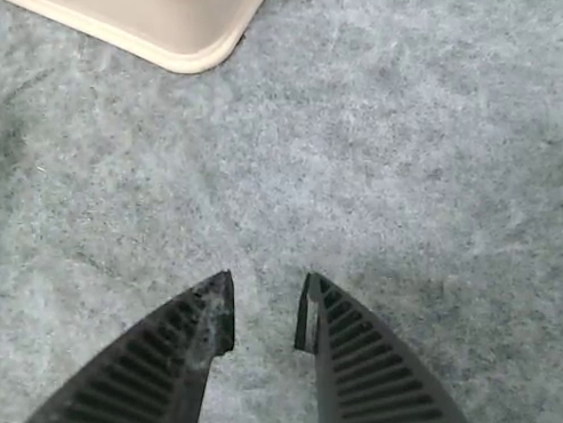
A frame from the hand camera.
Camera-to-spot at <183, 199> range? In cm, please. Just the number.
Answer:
17.6
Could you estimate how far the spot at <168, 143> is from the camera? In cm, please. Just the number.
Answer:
18.4
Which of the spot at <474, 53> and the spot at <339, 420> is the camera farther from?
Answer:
spot at <474, 53>
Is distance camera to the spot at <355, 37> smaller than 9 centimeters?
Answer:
No
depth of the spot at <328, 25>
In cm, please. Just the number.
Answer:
20.0
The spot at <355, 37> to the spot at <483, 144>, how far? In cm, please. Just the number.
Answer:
6.3
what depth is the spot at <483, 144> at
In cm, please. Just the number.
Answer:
18.0
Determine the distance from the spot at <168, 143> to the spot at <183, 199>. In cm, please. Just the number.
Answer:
2.3
